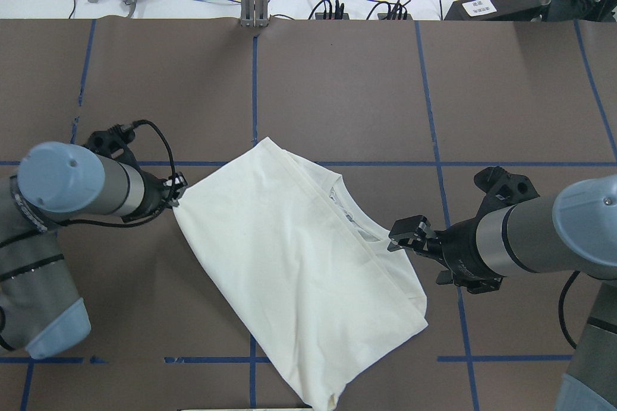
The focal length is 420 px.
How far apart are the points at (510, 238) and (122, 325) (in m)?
0.652
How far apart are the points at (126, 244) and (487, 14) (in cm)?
107.7
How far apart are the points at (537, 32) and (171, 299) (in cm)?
108.1
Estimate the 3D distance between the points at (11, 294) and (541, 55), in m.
1.211
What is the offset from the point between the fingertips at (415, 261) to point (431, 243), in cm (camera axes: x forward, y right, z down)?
-9.7, -1.4, -3.5
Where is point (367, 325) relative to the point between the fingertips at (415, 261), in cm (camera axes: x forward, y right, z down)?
12.2, -4.5, 13.2
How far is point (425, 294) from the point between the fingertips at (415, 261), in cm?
18.8
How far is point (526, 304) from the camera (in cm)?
79.7
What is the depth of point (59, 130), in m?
0.928
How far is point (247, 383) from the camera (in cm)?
74.0
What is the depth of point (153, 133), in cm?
92.9
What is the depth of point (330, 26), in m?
1.035
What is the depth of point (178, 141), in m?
0.920
